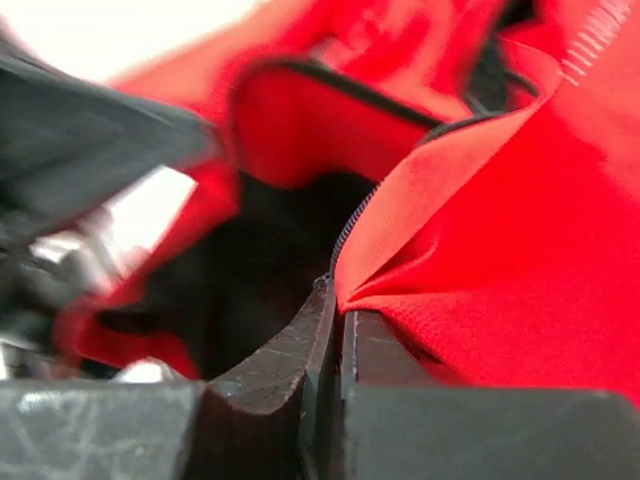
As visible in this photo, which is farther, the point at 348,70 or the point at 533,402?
the point at 348,70

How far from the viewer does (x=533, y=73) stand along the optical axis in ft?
1.133

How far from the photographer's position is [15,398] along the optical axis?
1.40 inches

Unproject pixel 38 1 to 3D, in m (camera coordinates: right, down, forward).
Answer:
(-0.310, -0.264, 0.589)

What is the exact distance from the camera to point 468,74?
1.233ft

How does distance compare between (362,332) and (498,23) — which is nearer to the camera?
(362,332)

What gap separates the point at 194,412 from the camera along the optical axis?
3.4 cm

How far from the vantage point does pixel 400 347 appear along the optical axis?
9.5cm

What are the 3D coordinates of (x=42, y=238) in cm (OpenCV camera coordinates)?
(-10.1, -0.1, 19.6)

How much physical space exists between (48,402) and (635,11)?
1.300 ft

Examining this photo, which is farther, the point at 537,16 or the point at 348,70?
the point at 348,70

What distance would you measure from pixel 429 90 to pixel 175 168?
258 millimetres

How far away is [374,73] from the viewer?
439 mm

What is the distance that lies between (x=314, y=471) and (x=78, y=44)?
684 millimetres

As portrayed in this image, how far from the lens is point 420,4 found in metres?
0.407

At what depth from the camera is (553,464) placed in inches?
1.18

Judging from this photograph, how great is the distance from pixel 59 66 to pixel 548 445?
2.356ft

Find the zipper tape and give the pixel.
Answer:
[350, 226]
